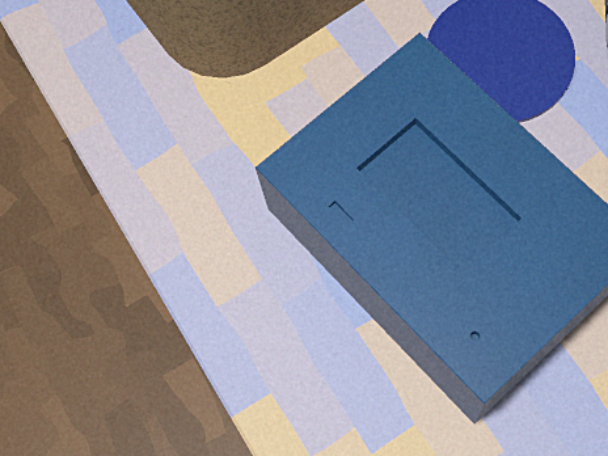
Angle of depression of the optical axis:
69 degrees
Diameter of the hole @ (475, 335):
0.5 cm
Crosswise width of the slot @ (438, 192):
4.5 cm
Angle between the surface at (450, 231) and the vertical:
90 degrees
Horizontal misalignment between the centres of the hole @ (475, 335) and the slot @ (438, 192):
8.2 cm
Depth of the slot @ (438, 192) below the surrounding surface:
0.8 cm
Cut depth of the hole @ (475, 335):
0.6 cm
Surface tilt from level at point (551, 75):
0 degrees
